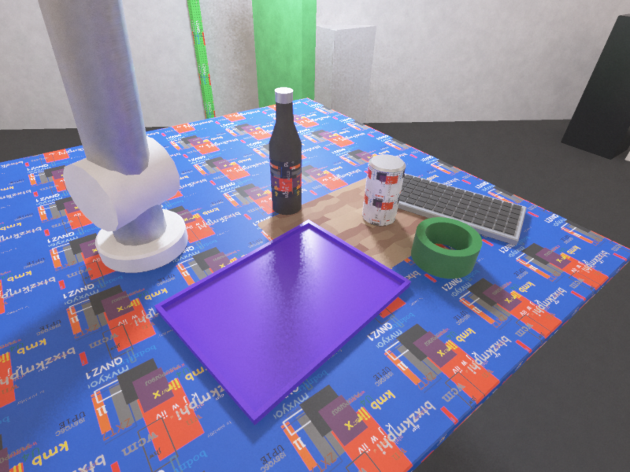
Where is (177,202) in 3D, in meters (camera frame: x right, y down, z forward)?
(-0.282, -0.069, 0.763)

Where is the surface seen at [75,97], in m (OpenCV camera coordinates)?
(-0.287, -0.166, 0.447)

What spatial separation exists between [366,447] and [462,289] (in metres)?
0.296

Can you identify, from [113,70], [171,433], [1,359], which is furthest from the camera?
[1,359]

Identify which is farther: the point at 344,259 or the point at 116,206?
the point at 344,259

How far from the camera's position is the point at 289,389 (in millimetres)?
436

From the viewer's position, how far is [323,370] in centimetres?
46.8

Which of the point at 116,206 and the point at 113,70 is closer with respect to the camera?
the point at 113,70

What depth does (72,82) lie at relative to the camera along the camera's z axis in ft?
1.426

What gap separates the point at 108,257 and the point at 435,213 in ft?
1.916

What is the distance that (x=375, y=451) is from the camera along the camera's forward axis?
0.395 m

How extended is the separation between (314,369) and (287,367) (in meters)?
0.034

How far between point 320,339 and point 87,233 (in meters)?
0.478

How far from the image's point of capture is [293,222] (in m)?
0.718

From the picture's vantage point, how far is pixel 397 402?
43.8 centimetres

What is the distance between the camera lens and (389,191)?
2.171 feet

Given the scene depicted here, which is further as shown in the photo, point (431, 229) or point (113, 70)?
point (431, 229)

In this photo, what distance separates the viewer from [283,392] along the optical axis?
0.432 meters

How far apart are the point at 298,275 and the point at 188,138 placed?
617 mm

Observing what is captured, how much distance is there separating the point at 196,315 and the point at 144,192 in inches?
7.68

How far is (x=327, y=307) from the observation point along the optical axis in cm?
54.7

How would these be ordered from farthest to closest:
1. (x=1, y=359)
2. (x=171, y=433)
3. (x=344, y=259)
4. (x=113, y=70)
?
(x=344, y=259) → (x=1, y=359) → (x=113, y=70) → (x=171, y=433)

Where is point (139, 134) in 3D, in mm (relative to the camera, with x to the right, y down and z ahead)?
(-240, -140, 510)
